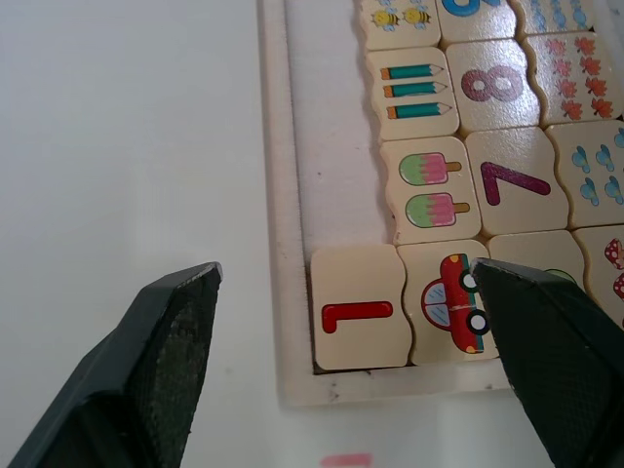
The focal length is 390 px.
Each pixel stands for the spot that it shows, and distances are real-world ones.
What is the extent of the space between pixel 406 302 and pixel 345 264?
2.2 centimetres

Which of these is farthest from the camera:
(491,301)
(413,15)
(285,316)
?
(413,15)

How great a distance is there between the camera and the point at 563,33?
0.14 meters

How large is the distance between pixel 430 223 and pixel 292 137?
5.6cm

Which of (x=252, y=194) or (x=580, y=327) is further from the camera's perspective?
(x=252, y=194)

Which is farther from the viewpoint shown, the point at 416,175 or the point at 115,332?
the point at 416,175

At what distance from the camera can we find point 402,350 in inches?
4.47

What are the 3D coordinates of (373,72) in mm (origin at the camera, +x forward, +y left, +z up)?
(137, -22, 57)

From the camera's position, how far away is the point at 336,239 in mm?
124

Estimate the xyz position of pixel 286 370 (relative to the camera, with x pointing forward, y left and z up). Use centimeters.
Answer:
(11.6, 0.8, -4.2)

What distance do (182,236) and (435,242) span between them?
8.3 centimetres

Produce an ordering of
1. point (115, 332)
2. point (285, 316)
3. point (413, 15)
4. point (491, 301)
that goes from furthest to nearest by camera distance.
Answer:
1. point (413, 15)
2. point (285, 316)
3. point (491, 301)
4. point (115, 332)

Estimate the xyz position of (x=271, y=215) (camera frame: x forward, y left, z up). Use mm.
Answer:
(129, 14, 6)

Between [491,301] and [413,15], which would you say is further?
[413,15]

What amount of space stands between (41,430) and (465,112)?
0.14m

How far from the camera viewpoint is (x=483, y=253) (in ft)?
0.39

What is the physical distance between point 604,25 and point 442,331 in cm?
12.9

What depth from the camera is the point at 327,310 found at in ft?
0.39

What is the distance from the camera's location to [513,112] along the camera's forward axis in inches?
5.13

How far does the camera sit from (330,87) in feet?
0.46

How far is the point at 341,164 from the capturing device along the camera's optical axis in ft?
0.43

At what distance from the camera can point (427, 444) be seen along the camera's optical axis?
4.38 inches

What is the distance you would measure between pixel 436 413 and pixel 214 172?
0.11 m
